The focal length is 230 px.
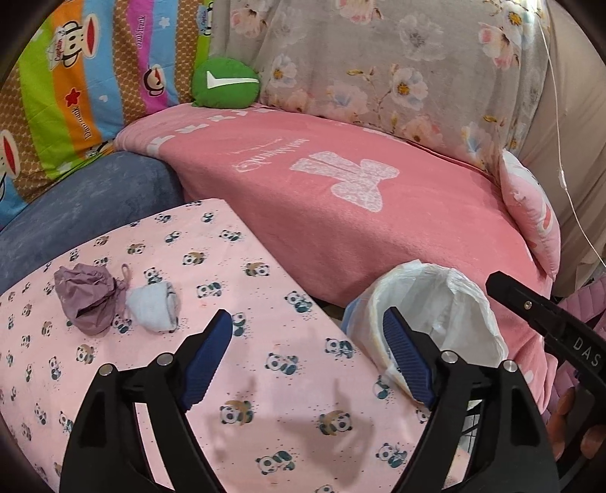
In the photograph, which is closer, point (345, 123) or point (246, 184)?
point (246, 184)

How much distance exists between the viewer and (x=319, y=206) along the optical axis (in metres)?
0.412

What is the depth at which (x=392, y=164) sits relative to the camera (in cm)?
61.0

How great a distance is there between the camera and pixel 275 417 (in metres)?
0.188

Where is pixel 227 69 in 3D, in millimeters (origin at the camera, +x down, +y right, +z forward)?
(-869, -396, 837)

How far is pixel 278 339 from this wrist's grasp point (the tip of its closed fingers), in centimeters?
14.8

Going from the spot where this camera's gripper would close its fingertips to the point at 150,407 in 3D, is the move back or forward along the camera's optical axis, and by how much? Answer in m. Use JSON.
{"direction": "back", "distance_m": 0.085}

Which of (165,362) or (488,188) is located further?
(488,188)

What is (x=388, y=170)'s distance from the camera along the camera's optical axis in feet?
1.865

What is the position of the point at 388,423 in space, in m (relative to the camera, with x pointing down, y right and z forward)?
(0.190, 0.087, 0.191)

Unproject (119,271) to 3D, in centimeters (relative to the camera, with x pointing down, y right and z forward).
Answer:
(3.6, -29.3, 27.2)

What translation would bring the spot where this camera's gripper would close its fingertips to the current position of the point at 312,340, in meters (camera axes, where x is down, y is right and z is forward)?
(0.074, 0.005, 0.130)

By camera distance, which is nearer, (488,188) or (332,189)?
(332,189)

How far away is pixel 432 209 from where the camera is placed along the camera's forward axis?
1.507 feet

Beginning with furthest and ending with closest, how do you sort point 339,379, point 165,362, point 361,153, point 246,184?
point 361,153, point 246,184, point 339,379, point 165,362

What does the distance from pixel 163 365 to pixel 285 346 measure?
0.200 m

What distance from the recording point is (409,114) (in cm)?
75.6

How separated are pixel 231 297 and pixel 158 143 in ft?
1.959

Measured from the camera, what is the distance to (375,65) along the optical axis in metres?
0.677

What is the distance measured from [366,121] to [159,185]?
83.3 centimetres

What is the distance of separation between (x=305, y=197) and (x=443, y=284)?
29.4cm

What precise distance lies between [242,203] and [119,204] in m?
0.361

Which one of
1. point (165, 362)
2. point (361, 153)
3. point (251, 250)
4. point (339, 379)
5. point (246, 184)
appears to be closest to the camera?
point (165, 362)

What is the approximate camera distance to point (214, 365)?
0.281 ft

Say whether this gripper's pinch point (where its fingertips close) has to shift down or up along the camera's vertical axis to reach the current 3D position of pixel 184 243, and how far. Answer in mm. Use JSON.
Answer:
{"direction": "up", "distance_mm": 43}

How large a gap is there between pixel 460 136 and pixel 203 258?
0.959m

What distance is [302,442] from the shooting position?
0.561ft
